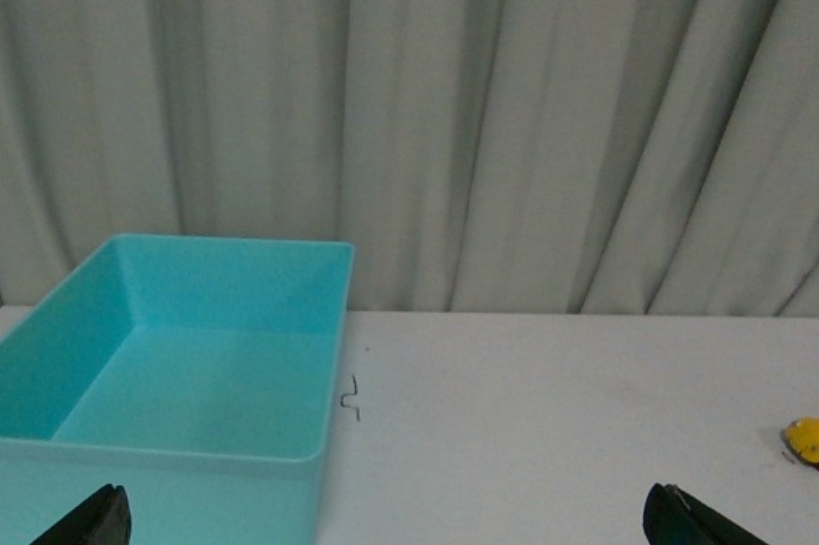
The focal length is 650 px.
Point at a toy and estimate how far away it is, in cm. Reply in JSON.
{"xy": [811, 439], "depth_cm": 50.1}
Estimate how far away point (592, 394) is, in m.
0.593
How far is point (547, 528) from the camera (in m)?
0.440
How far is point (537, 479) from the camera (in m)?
0.481
